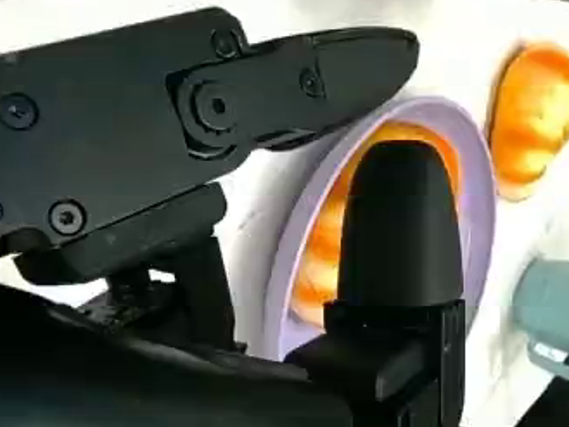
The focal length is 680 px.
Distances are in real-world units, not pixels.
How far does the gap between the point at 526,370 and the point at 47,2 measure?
0.53 metres

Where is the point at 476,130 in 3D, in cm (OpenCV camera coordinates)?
(10.7, -4.7, 37.4)

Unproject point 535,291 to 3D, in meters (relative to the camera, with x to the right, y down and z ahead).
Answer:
(0.201, 0.062, 0.525)

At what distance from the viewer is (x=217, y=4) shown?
25.0cm

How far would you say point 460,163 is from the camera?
1.289 feet

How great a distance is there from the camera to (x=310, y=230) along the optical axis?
29.1 centimetres

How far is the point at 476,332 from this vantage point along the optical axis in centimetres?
49.3

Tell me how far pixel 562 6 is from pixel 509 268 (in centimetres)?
19.9

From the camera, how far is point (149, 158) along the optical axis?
0.273 ft

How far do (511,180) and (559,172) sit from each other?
13.3cm

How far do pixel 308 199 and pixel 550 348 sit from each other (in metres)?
0.35

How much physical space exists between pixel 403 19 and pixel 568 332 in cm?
29.9

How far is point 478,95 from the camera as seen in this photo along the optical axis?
1.366ft

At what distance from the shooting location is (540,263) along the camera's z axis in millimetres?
540

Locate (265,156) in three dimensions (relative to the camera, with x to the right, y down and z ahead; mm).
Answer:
(-7, -23, 285)

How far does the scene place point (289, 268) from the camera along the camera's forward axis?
279mm

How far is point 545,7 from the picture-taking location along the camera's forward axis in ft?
1.52
